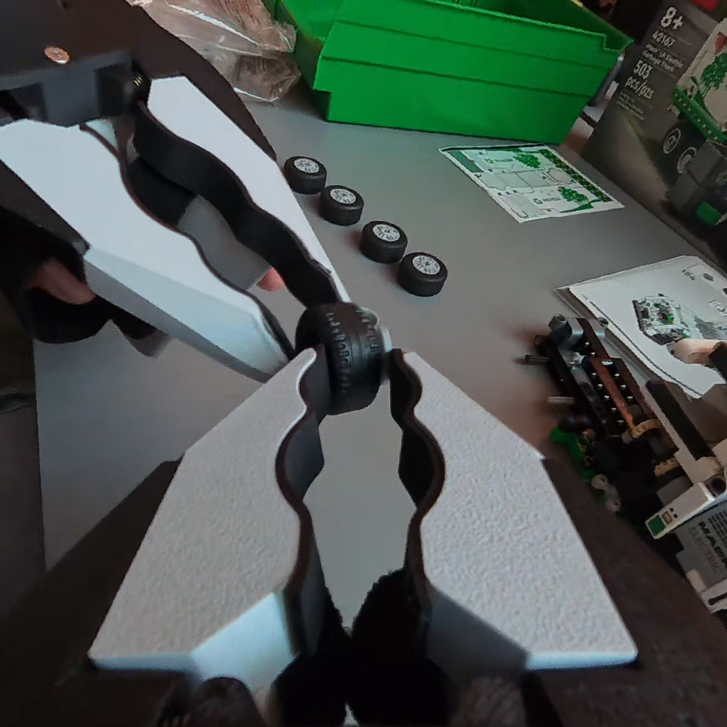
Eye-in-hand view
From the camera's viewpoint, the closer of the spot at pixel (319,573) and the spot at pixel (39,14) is the spot at pixel (319,573).
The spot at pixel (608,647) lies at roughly 6.1 cm from the camera.
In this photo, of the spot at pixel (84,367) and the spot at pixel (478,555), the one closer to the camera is the spot at pixel (478,555).
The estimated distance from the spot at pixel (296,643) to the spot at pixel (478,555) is 2.9 cm.
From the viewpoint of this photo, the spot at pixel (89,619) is 6.5 cm away.
